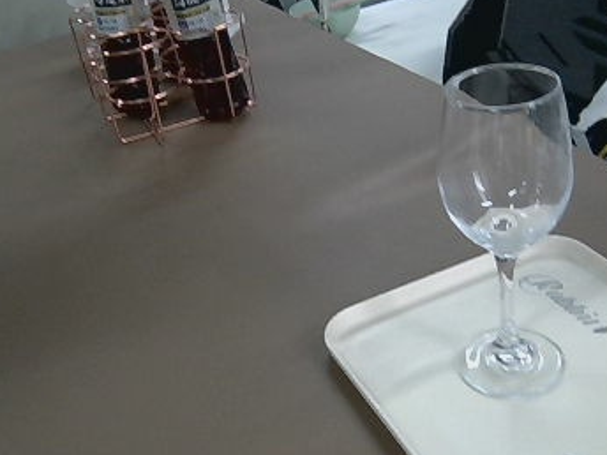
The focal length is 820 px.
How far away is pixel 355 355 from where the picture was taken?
1.893 feet

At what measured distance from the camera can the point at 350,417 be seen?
52.6 cm

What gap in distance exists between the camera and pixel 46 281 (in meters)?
0.735

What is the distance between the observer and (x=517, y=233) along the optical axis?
46.0cm

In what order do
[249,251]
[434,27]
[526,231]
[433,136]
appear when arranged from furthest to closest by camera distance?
[434,27] > [433,136] > [249,251] > [526,231]

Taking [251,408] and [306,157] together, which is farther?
[306,157]

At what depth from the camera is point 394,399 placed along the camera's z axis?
0.532m

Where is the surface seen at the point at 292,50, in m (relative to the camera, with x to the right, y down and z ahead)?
(-0.016, -0.256, 1.185)

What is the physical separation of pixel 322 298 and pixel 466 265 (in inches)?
4.60

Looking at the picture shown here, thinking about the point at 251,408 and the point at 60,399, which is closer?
the point at 251,408

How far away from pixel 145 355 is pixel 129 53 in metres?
0.493

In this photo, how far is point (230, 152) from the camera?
910 millimetres

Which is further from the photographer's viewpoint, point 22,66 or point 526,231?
point 22,66

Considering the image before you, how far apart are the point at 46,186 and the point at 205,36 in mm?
250

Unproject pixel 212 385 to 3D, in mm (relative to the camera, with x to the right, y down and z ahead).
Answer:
(-64, 111, 575)

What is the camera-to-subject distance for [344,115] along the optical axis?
3.110ft

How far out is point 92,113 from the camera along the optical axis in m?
1.082

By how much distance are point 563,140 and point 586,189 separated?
12.02 inches

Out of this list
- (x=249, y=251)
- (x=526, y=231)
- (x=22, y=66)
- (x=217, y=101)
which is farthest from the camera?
(x=22, y=66)

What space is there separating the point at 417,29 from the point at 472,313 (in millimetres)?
1002

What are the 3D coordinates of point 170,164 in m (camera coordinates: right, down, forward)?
(-0.147, -0.069, 0.908)

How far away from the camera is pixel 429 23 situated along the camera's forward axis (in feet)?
4.985

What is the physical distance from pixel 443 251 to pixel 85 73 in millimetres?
760
